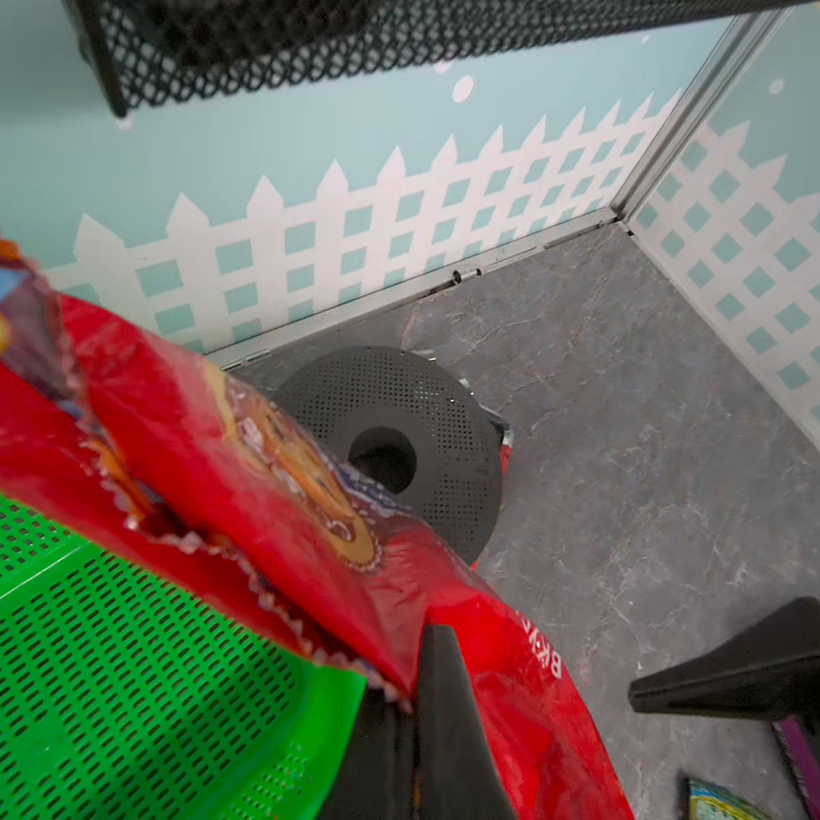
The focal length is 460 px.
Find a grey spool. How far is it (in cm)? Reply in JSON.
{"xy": [389, 411], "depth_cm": 37.9}
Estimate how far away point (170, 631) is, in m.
0.335
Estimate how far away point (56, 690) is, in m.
0.310
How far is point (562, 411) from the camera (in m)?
0.495
